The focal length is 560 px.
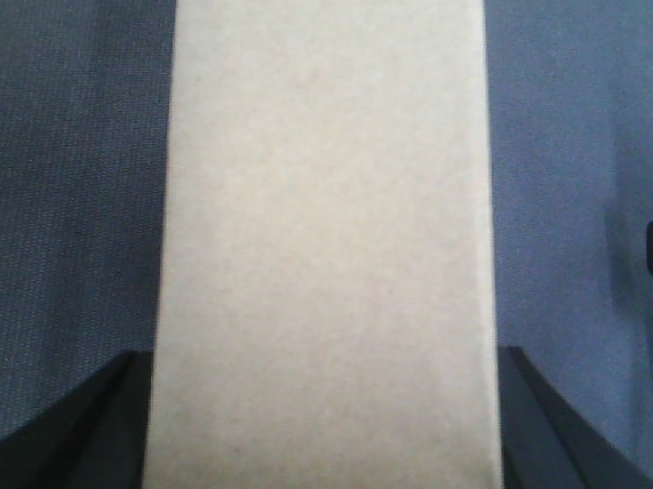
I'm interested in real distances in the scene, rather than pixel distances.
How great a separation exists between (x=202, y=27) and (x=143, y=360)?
0.056m

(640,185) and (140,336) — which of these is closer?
(140,336)

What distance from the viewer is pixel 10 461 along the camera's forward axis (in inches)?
2.69

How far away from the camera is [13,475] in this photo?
65 mm

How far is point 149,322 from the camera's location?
247 millimetres

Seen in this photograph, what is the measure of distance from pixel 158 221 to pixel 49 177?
6.2 centimetres

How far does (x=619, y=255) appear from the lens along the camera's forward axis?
33.7 cm

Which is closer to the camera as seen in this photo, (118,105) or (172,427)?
(172,427)

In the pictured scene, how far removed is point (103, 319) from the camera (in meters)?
0.262

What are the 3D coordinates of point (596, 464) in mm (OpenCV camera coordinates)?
(33, 27, 72)

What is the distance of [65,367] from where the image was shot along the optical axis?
9.85 inches

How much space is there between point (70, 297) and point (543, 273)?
0.818ft

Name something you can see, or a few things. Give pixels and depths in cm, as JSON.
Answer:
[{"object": "package", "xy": [325, 249], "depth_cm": 7.7}]

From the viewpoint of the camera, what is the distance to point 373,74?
8.3 cm

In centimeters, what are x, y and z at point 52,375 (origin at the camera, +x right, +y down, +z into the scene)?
(-12.0, 5.7, 24.7)

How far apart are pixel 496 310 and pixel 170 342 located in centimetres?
34.2

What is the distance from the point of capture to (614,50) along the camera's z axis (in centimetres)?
37.6

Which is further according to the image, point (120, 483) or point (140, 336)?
point (140, 336)
